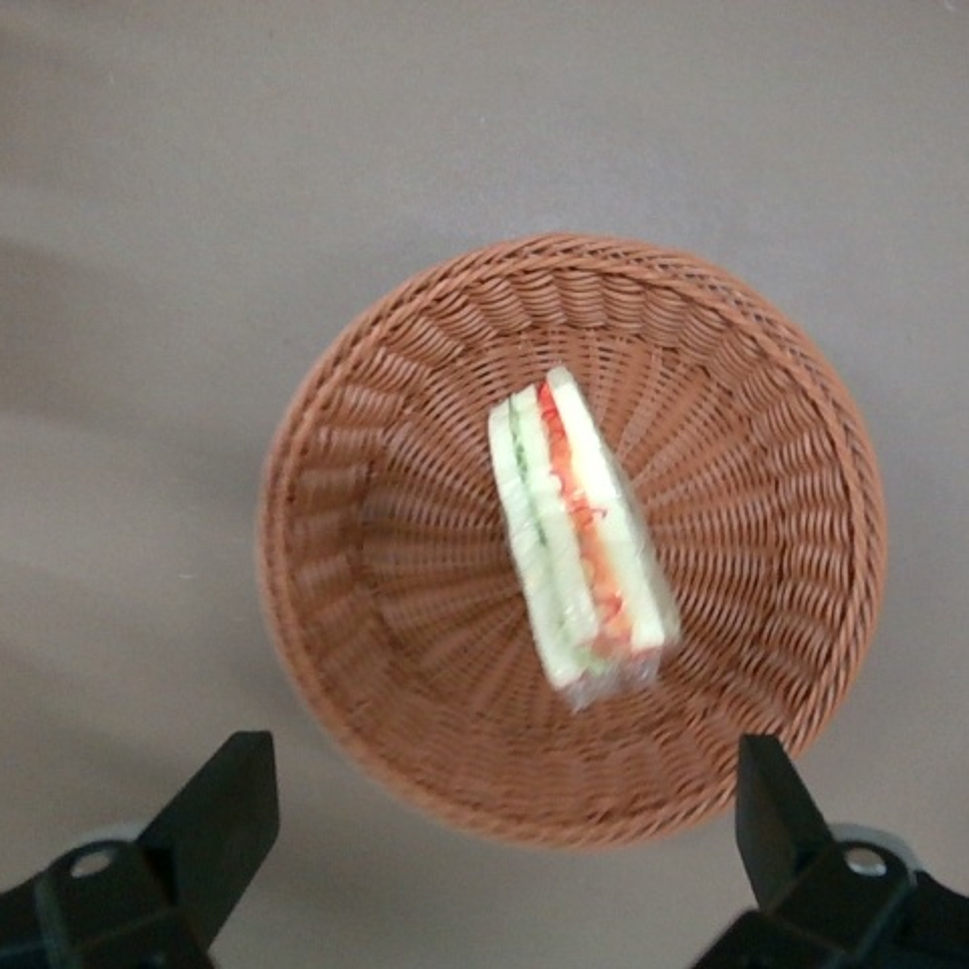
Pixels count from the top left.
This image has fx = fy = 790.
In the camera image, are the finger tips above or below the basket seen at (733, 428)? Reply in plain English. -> In the camera image, the finger tips are below the basket seen at (733, 428).
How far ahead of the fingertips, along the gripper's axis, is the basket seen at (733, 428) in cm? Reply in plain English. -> To be level with the basket, the gripper must still advance 24.1 centimeters.
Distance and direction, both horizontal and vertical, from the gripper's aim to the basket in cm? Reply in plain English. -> In the wrist camera view, aligning the jaws with the basket takes a move of 9.5 centimeters right and 4.6 centimeters up.
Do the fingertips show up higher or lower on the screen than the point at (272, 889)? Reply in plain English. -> In the picture, the fingertips appear higher than the point at (272, 889).
